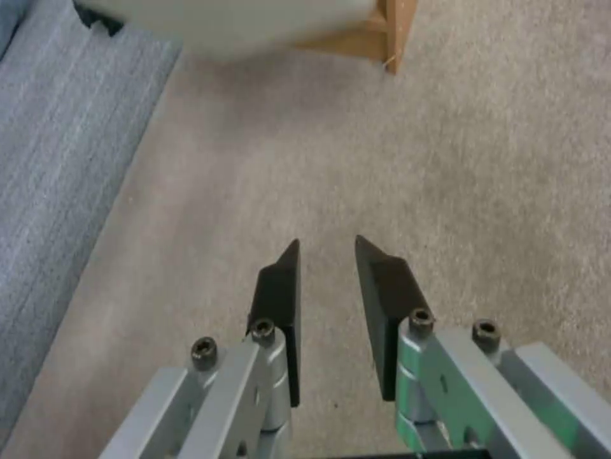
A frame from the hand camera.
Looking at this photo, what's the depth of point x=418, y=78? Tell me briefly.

Along the camera's viewing axis, point x=418, y=78 is 45.7 cm out.

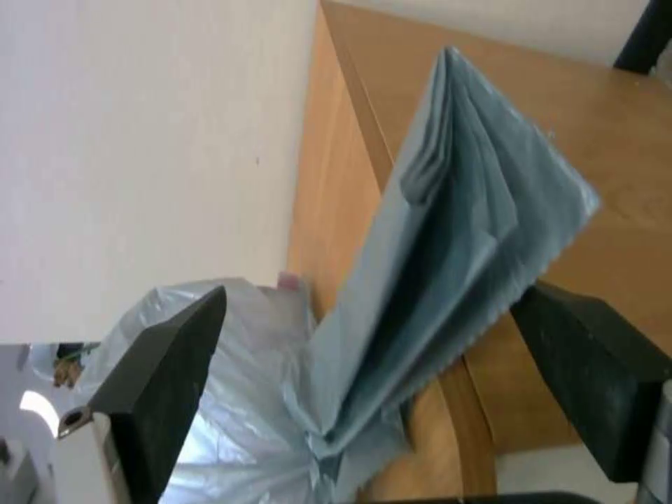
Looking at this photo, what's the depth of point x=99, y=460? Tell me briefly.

Along the camera's viewing axis, point x=99, y=460 is 6.4 cm out.

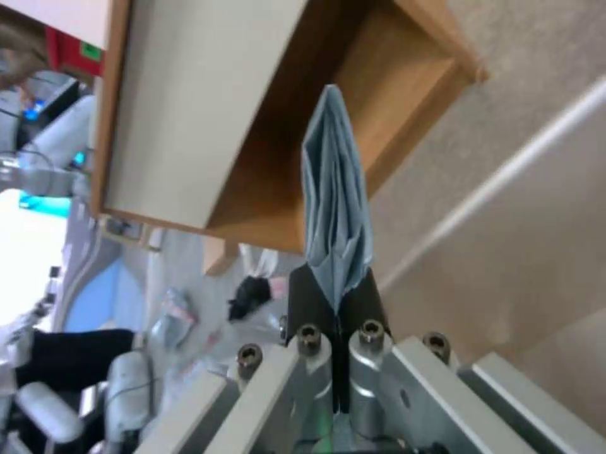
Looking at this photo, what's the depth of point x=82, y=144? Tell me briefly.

Along the camera's viewing axis, point x=82, y=144 is 131.9 cm out.

